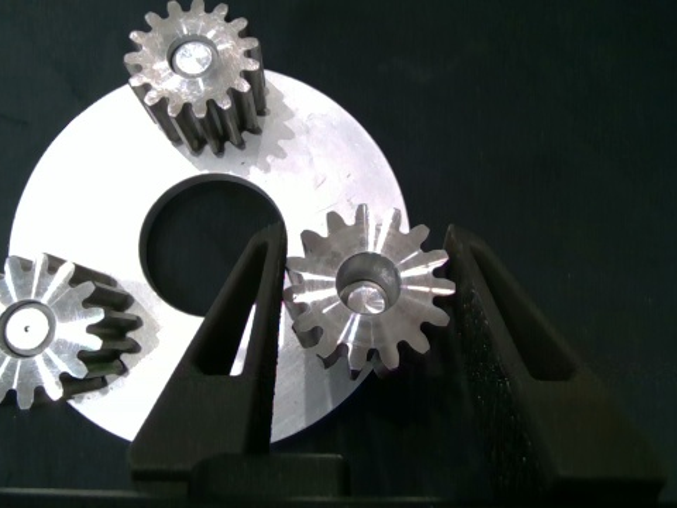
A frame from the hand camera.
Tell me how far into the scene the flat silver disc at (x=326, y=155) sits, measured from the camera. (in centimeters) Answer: 16.8 cm
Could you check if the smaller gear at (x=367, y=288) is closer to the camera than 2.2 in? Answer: No
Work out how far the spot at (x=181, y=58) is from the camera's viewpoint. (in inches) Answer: 5.6 in
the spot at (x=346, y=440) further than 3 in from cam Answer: Yes
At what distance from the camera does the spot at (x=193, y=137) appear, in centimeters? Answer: 15.5 cm
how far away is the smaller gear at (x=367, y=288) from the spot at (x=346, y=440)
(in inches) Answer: 2.5 in
